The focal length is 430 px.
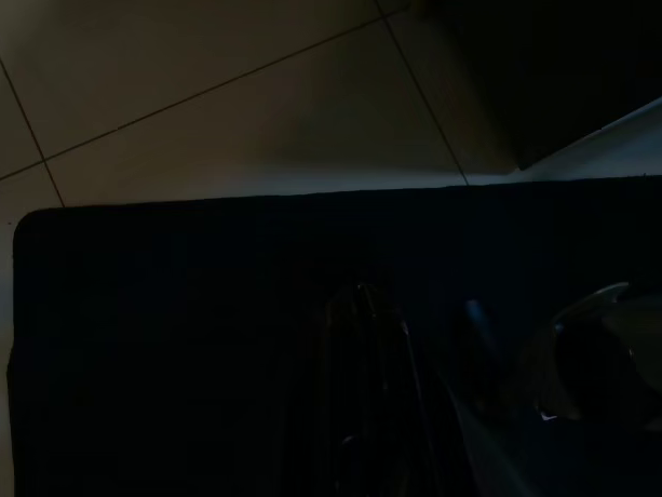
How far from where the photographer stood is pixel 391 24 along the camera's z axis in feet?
2.35

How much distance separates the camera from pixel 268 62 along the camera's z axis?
711 mm

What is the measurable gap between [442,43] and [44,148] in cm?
65.0

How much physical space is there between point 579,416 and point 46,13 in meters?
0.94

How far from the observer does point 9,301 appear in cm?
59.6

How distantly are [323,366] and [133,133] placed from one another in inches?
26.98

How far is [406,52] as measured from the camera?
713 mm

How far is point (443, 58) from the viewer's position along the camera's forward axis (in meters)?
0.71

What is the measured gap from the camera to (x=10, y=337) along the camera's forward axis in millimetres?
589

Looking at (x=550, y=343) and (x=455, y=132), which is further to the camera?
(x=455, y=132)

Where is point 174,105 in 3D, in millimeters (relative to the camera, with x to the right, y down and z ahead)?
(-249, -228, 680)

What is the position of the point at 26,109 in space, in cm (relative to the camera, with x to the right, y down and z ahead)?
(-47.0, -21.4, 65.0)

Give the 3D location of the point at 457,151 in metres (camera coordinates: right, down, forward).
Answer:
(0.204, -0.155, 0.692)

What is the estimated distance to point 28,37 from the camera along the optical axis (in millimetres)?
691

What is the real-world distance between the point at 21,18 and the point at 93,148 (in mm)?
279

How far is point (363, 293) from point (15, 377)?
0.67 meters

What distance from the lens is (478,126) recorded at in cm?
69.8

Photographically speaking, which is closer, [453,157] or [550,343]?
[550,343]

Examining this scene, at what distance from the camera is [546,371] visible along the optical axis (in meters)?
0.40

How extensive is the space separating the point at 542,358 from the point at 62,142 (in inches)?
27.75

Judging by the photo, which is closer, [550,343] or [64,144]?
[550,343]
